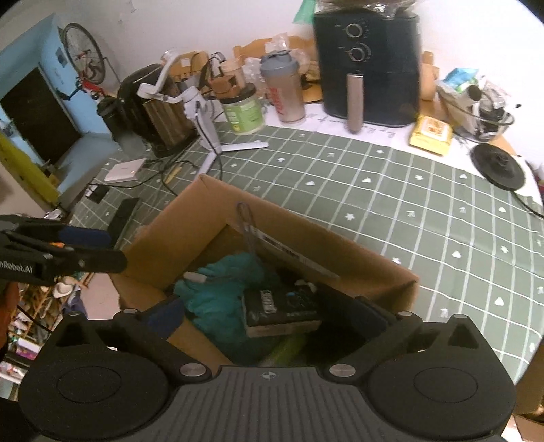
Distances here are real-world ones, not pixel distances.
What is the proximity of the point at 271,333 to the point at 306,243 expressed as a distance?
9.3 cm

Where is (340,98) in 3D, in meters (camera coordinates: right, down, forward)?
(0.169, -0.330, 0.526)

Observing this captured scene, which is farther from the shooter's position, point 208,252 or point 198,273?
point 208,252

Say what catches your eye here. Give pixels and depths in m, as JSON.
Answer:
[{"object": "teal bath sponge", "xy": [221, 292], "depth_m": 0.264}, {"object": "black packet", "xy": [280, 311], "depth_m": 0.233}, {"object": "cardboard box", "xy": [370, 268], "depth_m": 0.197}, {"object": "table", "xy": [425, 204], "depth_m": 0.385}]

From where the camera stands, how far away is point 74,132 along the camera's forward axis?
3295mm

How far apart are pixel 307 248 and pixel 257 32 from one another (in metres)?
1.05

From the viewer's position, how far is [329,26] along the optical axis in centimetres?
38.2

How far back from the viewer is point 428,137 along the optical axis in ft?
1.42

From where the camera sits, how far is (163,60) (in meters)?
0.37

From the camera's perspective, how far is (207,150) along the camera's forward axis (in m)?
0.64

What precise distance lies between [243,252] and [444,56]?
32.75 inches

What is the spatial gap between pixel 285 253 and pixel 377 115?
448 mm

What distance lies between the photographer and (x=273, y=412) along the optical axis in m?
0.04

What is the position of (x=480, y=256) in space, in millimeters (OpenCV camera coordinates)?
(338, 31, 302)

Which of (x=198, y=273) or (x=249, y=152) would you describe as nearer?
(x=198, y=273)

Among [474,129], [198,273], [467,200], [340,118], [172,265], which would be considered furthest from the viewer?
[340,118]

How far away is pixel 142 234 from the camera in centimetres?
26.0

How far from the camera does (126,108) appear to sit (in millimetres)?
496
